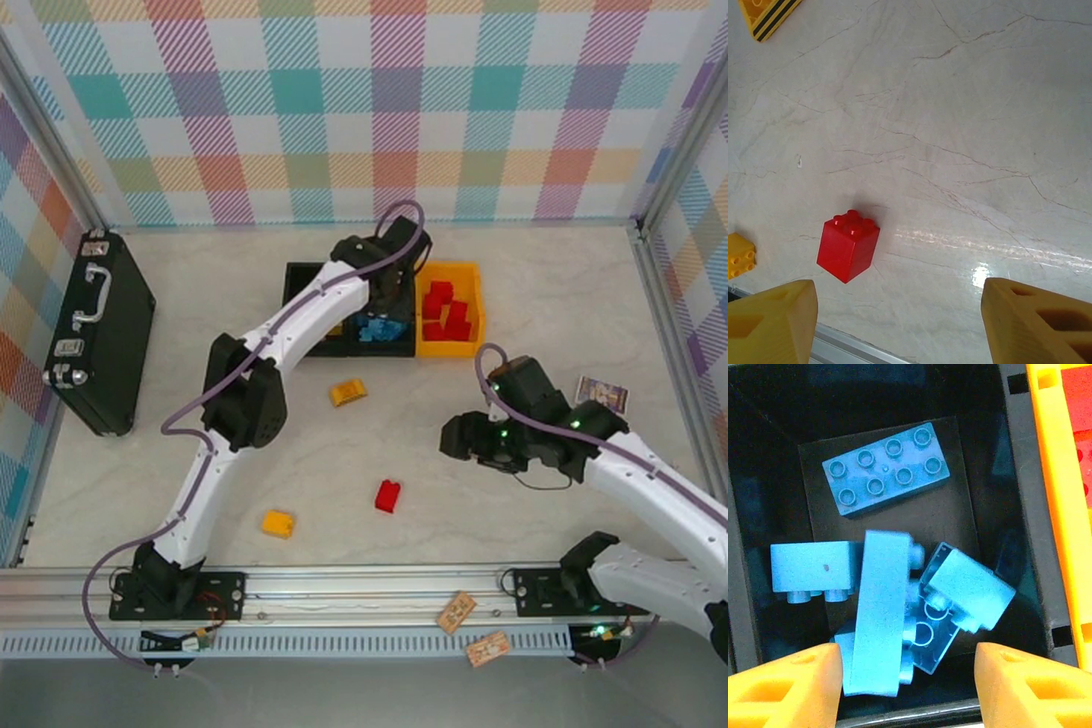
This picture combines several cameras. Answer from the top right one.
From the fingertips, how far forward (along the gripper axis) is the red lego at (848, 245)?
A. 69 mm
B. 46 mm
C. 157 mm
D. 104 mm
D
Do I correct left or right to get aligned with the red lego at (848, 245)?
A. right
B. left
B
